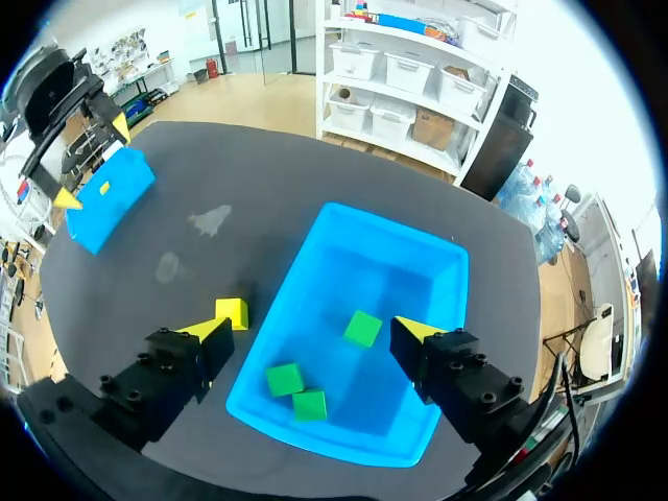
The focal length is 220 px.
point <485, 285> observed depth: 25.6 cm
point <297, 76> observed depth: 254.7 cm
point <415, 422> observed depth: 13.3 cm
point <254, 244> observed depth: 29.1 cm
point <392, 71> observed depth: 94.2 cm
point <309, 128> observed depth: 171.8 cm
